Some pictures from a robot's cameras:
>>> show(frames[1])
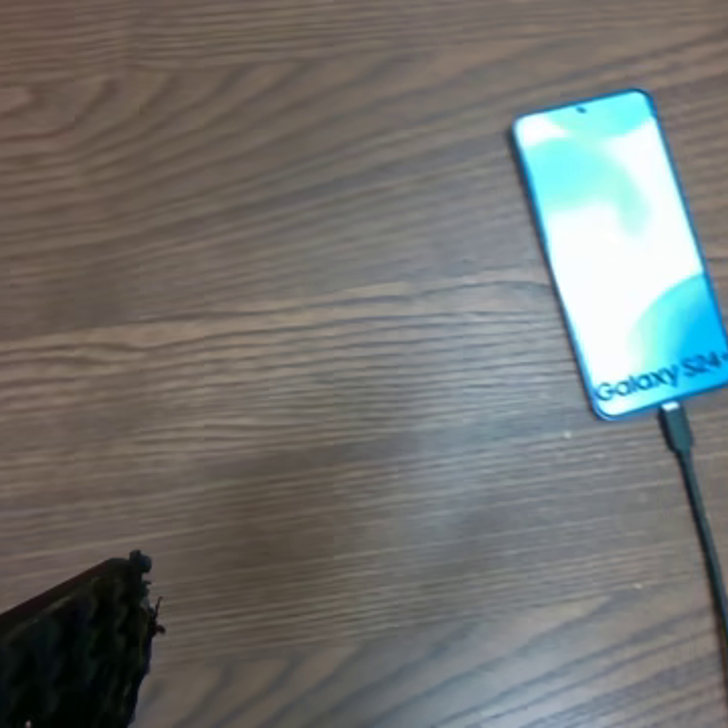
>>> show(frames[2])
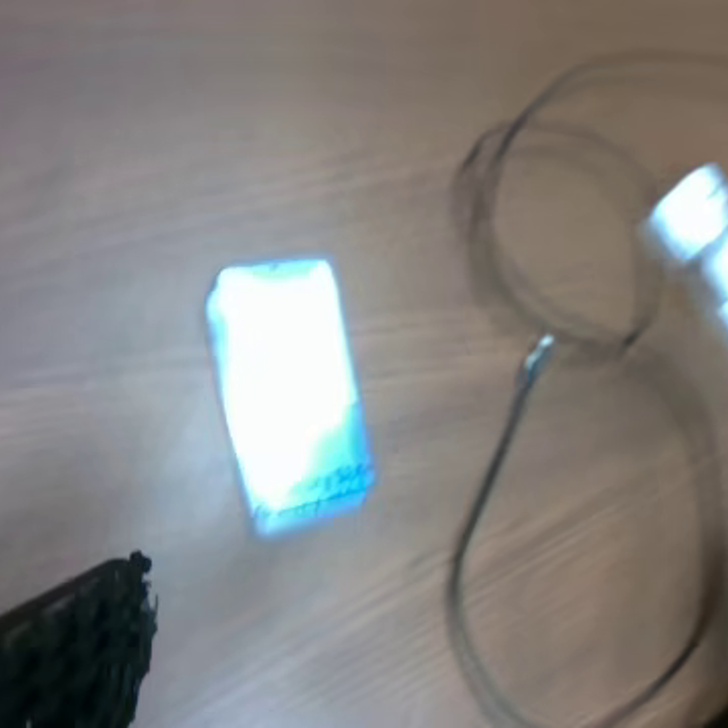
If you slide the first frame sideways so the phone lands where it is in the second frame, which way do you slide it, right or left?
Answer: left
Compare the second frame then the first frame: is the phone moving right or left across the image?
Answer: right
